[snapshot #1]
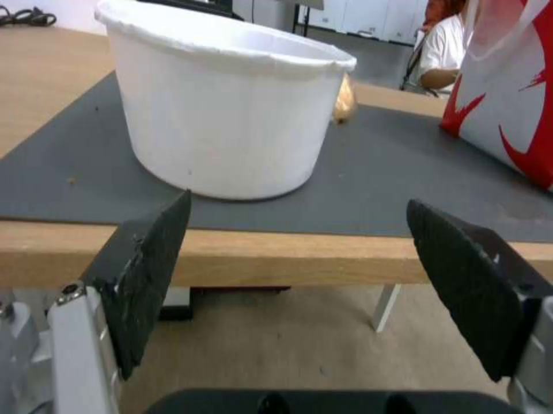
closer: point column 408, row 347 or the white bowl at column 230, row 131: the white bowl at column 230, row 131
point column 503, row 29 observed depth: 40.7 cm
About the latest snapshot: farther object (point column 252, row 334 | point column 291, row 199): point column 252, row 334
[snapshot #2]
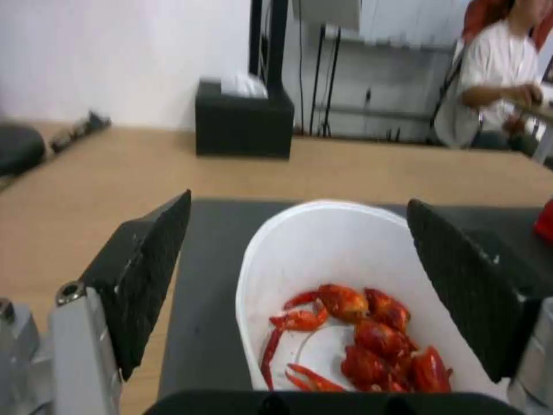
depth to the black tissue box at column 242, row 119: 56.6 cm
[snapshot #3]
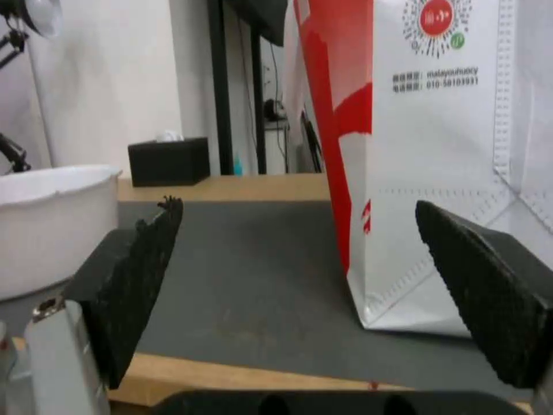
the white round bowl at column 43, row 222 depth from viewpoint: 33.2 cm
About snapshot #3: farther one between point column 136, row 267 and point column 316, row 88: point column 316, row 88
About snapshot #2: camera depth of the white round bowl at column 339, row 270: 32.2 cm
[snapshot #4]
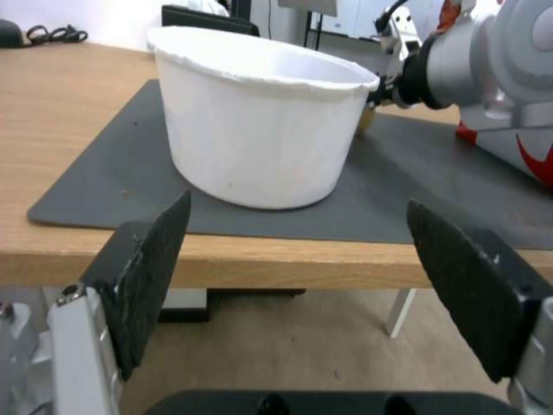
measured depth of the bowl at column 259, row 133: 22.6 cm
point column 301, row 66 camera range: 38.2 cm
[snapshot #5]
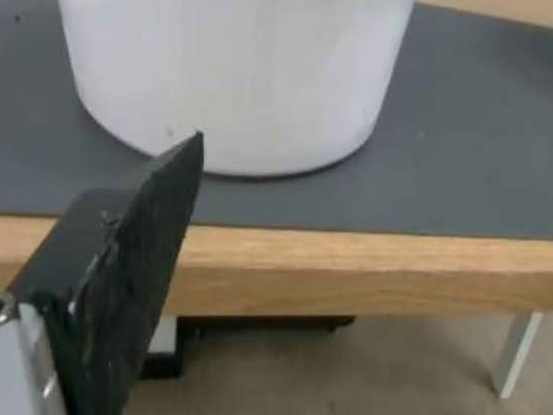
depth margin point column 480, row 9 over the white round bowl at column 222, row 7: 41.0 cm
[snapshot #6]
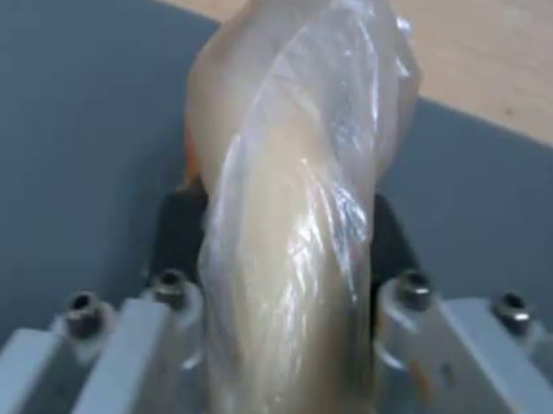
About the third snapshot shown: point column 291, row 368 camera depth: 23.8 cm
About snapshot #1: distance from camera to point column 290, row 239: 23.6 cm
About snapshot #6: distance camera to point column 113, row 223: 13.9 cm
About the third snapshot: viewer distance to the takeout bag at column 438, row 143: 21.9 cm
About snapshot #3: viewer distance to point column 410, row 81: 21.9 cm
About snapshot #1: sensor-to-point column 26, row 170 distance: 22.6 cm
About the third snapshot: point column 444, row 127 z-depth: 21.6 cm
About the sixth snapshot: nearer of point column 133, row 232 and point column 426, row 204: point column 133, row 232
